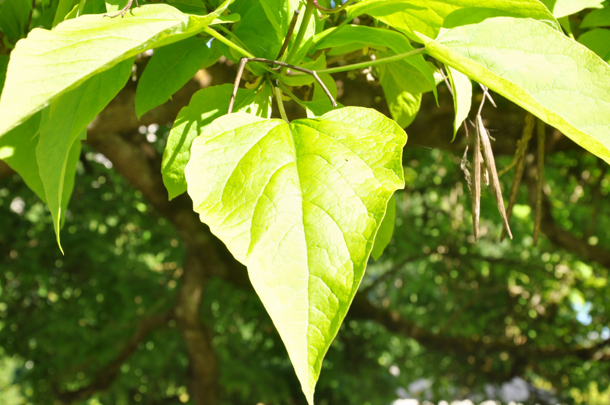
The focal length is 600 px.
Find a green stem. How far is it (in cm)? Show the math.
Location: (369, 62)
Edge pixels: (291, 74), (425, 50)
Span in the image = √((425 - 291)² + (74 - 50)²) = 136 px
Actual span ≈ 9.1 cm
Depth = focal length × actual span / span in the image = 600 × 9.1 / 136 = 40.1 cm
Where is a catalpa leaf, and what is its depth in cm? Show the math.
Location: (69, 132)
Edge pixels: (60, 249), (124, 60)
Span in the image = √((124 - 60)² + (249 - 60)²) = 200 px
Actual span ≈ 13.0 cm
Depth = focal length × actual span / span in the image = 600 × 13.0 / 200 = 39.0 cm
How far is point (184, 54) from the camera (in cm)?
47.0
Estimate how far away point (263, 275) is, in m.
0.299
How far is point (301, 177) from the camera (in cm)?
34.5
